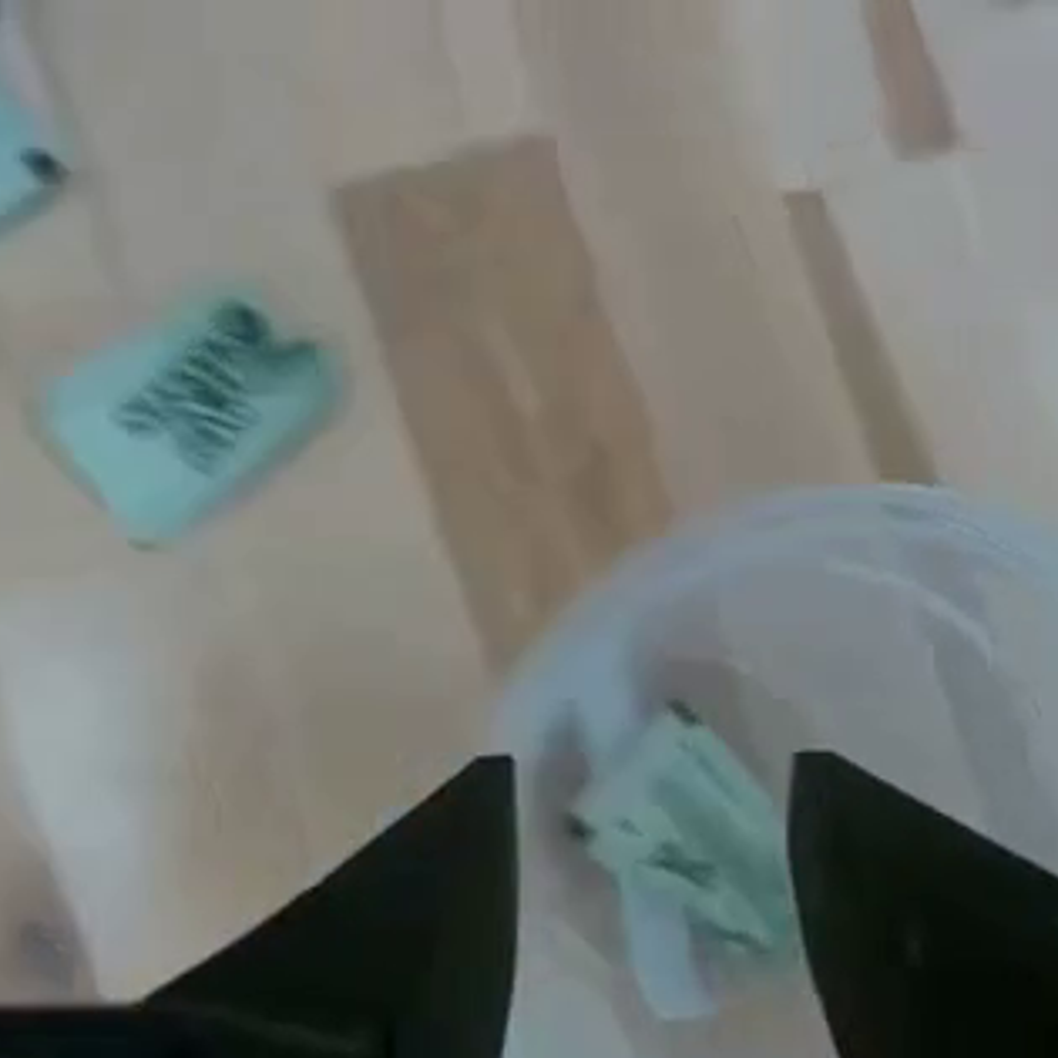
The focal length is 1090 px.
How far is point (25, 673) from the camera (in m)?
0.199
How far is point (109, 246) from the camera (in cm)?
20.5
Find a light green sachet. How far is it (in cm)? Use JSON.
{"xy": [189, 404], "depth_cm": 20.2}
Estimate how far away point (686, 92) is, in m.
0.226
